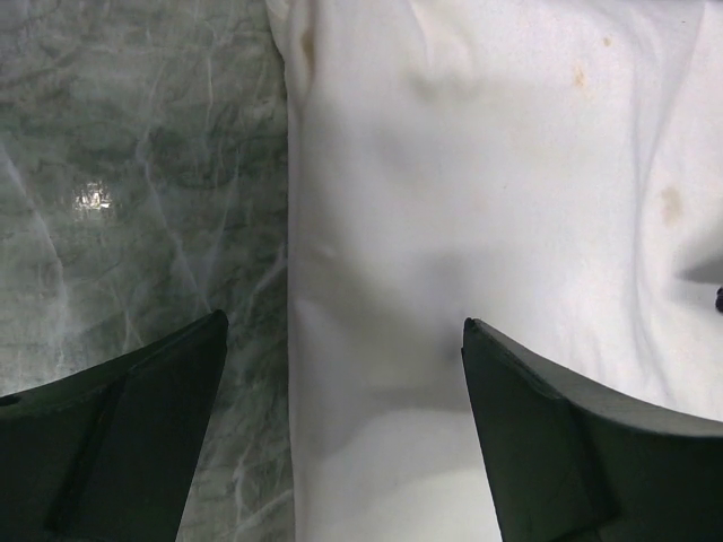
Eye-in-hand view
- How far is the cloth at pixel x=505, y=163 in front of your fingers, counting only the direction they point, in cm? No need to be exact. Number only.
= 5
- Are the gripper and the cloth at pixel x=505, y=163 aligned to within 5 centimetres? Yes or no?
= No.
